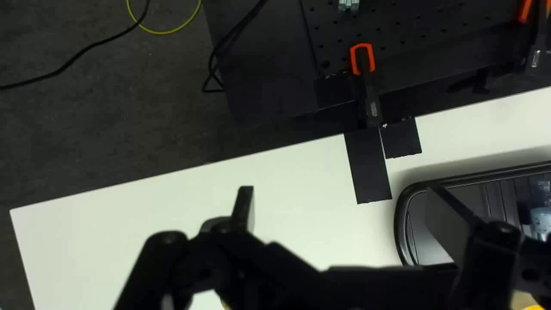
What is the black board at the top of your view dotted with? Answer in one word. Holes
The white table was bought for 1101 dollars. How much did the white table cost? The white table cost 1101 dollars.
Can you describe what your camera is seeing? I'm looking down past my black gripper at a white tabletop with a black-rimmed tray on the right, a black perforated board with an orange-and-black clamp at the top, and a dark floor with cables on the left.
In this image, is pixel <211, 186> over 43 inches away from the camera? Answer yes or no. no
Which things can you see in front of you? I can see a white table, a black-rimmed tray, a black board with holes, orange-and-black clamps, strips of black tape, and black and yellow cables.
